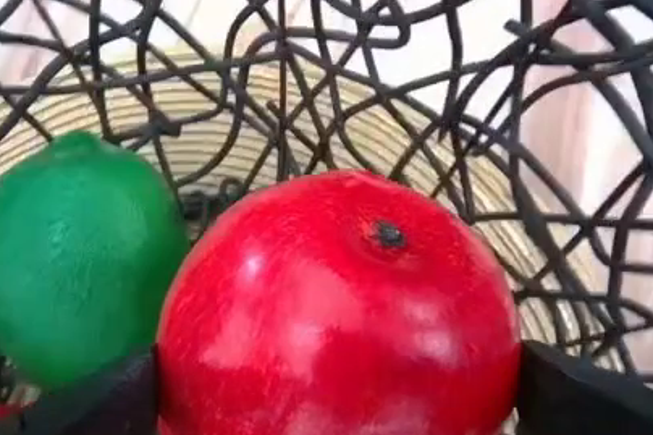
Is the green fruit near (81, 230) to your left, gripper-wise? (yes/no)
yes

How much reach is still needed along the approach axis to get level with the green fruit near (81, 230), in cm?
~5.2 cm

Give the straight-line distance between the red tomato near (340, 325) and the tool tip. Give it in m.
~0.023 m

